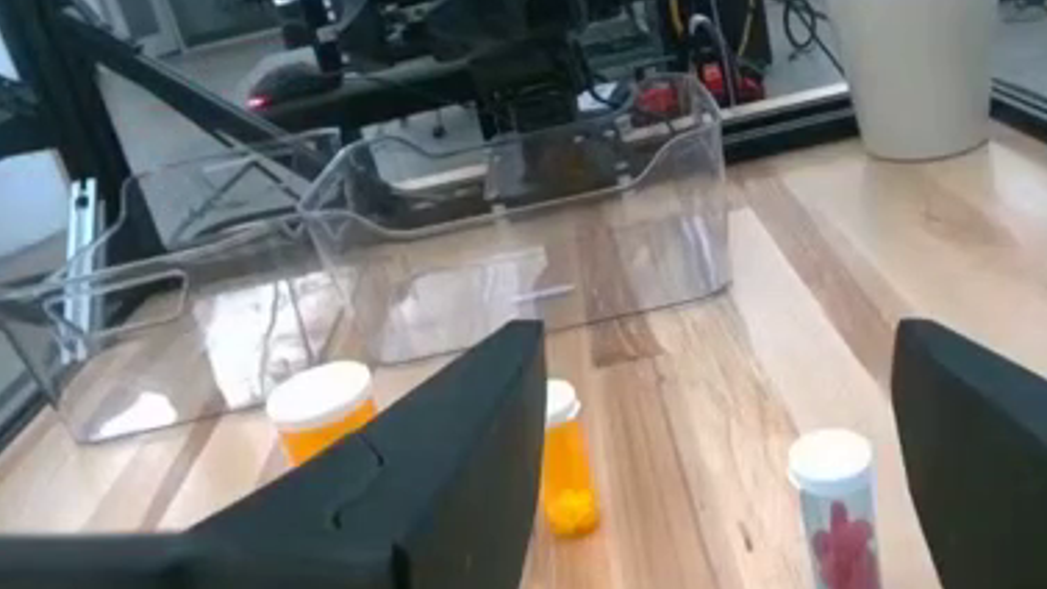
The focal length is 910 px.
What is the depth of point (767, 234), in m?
0.642
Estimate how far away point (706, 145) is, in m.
0.547
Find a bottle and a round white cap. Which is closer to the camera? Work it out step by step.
Bottle: pixel (570, 504), depth ≈ 37.7 cm
Round white cap: pixel (828, 454), depth ≈ 29.8 cm
Compare the depths: 29.8 < 37.7
Closer: round white cap
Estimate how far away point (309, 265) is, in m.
0.565
